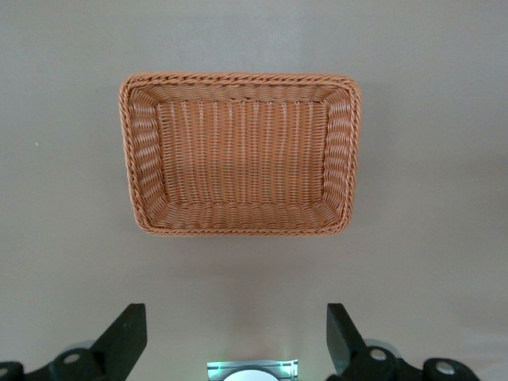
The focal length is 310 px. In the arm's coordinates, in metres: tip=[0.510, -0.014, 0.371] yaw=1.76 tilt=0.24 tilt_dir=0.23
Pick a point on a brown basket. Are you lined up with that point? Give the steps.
Brown basket: pixel (240, 154)
Where the gripper would land: (247, 159)
Error right in the picture: about -0.012 m
Error up in the picture: about 0.008 m
Picture right, in the arm's axes = (cos(yaw), sin(yaw)) = (cos(1.76), sin(1.76)) = (-0.188, 0.982)
Picture up, in the arm's axes = (-sin(yaw), cos(yaw)) = (-0.982, -0.188)
Move = error right * picture right + error up * picture up = -0.012 * (-0.188, 0.982) + 0.008 * (-0.982, -0.188) = (-0.006, -0.013) m
New position = tip + move = (0.510, -0.014) + (-0.006, -0.013) = (0.504, -0.027) m
Length of the move = sqrt((-0.006)^2 + (-0.013)^2) = 0.014 m
Lined up (within 0.02 m)? 0.014 < 0.02, so yes
